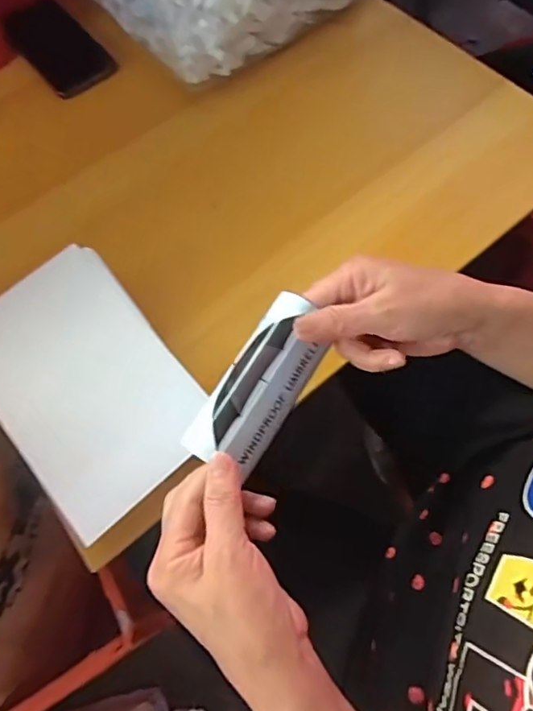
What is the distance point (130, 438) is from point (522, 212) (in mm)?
411

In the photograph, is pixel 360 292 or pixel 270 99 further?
pixel 270 99

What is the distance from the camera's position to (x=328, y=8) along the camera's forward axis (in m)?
0.568

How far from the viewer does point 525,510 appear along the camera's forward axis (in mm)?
297

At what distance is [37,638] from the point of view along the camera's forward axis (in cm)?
67.8

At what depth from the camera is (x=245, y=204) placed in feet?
1.737

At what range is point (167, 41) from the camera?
0.506 metres

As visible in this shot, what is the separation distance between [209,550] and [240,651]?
0.048m

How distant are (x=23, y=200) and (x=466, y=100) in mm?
486

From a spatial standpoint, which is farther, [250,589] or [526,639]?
[250,589]

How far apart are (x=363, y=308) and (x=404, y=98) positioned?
1.216 feet

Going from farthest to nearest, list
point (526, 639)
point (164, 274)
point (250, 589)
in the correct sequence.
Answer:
point (164, 274), point (250, 589), point (526, 639)

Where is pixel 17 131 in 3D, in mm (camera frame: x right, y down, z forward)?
(-272, -245, 550)

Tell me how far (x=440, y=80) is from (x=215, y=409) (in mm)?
472

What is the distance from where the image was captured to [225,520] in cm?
30.5

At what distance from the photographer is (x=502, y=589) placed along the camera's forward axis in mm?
280

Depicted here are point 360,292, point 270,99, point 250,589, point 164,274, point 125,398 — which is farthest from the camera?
point 270,99

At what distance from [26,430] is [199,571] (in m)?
0.181

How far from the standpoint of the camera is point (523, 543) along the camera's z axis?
286 mm

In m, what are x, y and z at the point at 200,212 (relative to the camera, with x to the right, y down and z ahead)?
(-0.066, -0.144, 0.518)

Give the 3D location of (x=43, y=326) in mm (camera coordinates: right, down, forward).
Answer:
(-179, -25, 423)

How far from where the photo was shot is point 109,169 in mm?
534

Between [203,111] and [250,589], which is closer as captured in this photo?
[250,589]
